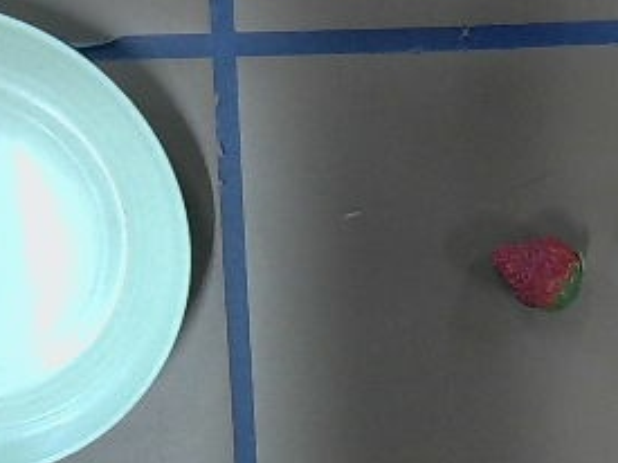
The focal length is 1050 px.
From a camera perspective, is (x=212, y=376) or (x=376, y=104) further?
(x=212, y=376)

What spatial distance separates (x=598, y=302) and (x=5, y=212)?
10.12 inches

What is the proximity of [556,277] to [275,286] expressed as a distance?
0.12 meters

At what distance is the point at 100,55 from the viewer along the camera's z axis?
436 millimetres

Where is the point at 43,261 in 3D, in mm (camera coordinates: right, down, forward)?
(-111, 13, 452)

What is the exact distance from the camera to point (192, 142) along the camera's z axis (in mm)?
444

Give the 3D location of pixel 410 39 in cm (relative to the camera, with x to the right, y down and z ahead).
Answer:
(4.2, -7.9, 43.3)

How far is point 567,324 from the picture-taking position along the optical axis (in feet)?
1.51

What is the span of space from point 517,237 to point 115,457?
0.670 feet

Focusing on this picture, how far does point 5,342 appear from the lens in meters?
0.46

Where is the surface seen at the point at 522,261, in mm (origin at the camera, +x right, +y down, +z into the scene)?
(89, 13, 433)

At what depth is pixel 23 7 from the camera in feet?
1.42

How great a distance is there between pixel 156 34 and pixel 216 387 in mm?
154

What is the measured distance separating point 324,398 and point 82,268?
12.0cm

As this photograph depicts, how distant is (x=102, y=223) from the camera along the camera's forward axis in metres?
0.45

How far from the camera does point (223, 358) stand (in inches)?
18.32

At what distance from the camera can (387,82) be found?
0.44 metres

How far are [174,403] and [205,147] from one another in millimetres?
116

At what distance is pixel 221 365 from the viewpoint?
46.6cm
